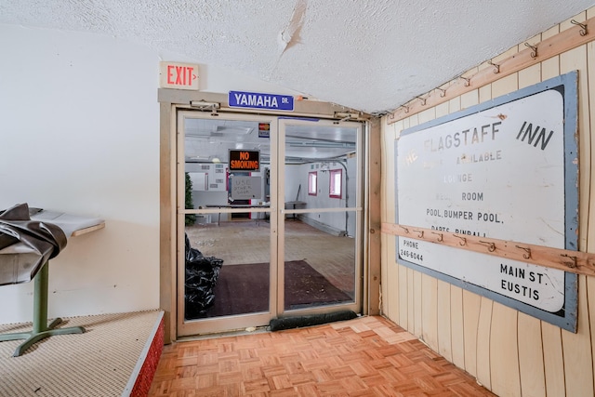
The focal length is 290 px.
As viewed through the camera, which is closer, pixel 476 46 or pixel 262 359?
pixel 476 46

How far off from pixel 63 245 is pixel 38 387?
78 cm

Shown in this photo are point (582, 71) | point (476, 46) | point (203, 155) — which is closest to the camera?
point (582, 71)

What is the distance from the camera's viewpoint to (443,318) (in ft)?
7.67

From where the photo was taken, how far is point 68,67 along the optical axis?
2.41 m

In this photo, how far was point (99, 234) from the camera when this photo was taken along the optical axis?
8.18 ft

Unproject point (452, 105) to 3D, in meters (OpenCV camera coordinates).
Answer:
(1.19, -0.71, 2.24)

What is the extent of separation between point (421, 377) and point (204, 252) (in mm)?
4878

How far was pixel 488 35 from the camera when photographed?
173 cm

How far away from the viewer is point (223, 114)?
110 inches

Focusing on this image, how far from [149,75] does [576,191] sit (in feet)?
10.1

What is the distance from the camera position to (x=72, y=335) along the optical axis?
2.15 metres

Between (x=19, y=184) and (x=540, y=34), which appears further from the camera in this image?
(x=19, y=184)

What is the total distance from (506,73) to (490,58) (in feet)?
0.63

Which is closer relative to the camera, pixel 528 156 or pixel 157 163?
pixel 528 156

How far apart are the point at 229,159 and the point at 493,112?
88.5 inches

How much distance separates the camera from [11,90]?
7.56 ft

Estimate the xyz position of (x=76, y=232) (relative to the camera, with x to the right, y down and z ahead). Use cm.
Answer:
(-152, 24, 201)

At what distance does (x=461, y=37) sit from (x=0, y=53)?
3356mm

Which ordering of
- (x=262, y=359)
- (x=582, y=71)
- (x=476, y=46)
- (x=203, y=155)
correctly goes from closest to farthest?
1. (x=582, y=71)
2. (x=476, y=46)
3. (x=262, y=359)
4. (x=203, y=155)

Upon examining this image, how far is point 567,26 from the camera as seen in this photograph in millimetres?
1519

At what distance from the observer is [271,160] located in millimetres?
2928

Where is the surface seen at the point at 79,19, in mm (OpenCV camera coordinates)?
(-1679, -1374, 2256)
